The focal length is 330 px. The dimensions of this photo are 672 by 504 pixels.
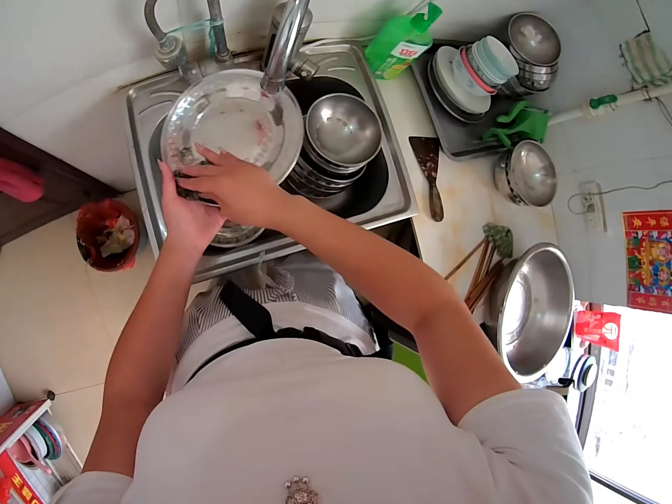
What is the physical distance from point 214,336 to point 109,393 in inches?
5.89

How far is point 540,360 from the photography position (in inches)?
30.58

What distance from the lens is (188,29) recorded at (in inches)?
16.04

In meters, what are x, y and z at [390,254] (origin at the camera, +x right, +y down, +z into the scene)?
(0.061, 0.003, 0.362)

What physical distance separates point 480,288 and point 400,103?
50.6cm

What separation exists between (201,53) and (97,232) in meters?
0.93

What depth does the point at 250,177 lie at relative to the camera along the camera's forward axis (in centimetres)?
38.2

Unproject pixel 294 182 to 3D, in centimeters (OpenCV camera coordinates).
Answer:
(-8.8, -15.0, 69.4)

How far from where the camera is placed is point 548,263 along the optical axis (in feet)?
2.65

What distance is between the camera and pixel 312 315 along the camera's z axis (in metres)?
0.40

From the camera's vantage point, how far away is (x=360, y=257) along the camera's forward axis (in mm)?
367

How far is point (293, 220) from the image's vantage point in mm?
372

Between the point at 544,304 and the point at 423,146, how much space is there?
0.62 m

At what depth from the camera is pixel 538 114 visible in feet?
2.49

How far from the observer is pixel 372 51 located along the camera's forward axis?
2.053 feet

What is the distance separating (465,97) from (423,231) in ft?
1.23

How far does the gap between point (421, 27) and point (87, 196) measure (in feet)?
4.29

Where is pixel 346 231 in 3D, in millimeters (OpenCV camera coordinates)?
(12, -24, 369)
